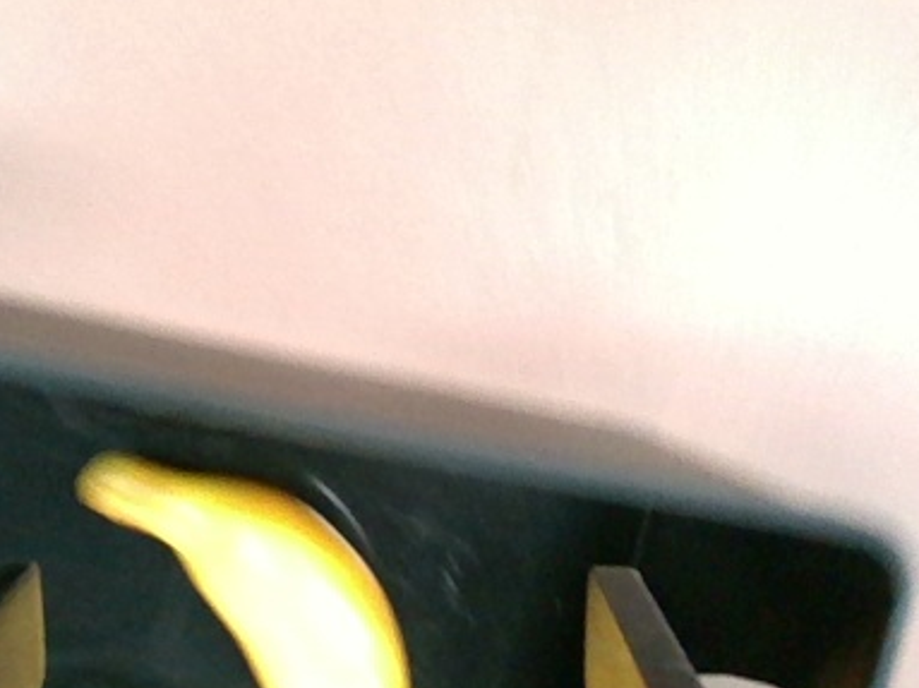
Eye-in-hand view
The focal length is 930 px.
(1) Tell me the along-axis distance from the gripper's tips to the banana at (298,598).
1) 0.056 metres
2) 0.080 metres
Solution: 2
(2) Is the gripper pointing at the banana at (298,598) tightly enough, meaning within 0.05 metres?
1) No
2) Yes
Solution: 2
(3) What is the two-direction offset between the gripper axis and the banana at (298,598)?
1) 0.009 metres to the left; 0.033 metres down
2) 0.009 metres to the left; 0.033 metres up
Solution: 1
